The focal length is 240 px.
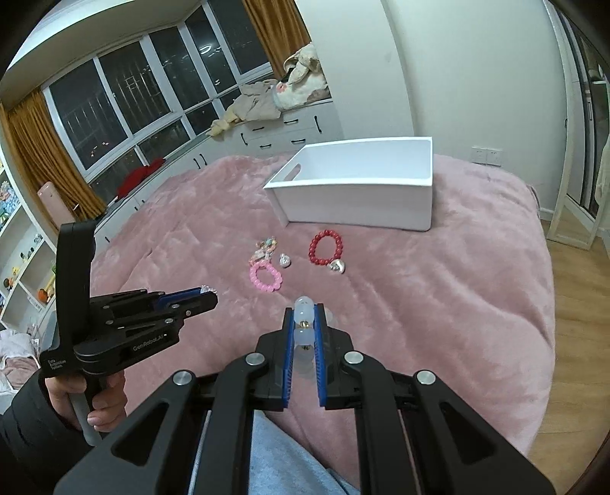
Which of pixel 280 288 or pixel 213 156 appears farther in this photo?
pixel 213 156

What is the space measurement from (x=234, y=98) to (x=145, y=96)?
1.118 m

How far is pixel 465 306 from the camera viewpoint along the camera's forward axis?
22.3cm

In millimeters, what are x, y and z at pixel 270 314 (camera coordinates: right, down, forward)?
(-52, 92, 341)

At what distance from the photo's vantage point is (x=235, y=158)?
88.1 cm

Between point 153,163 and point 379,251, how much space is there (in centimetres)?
223.8

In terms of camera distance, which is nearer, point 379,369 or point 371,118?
point 379,369

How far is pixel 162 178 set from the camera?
5.350 ft

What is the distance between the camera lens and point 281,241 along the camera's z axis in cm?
45.4

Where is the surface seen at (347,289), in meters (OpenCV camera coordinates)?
(0.059, 0.052, 0.323)

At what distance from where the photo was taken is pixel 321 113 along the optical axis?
1384mm

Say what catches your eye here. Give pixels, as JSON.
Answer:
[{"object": "white bracelet", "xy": [304, 310]}]

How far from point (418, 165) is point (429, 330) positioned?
33.0 centimetres

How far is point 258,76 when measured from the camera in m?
1.863

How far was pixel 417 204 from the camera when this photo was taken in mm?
309

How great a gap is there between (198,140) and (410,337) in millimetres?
2546

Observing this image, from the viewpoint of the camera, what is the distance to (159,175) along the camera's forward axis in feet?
5.270

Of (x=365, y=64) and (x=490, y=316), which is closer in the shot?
(x=490, y=316)
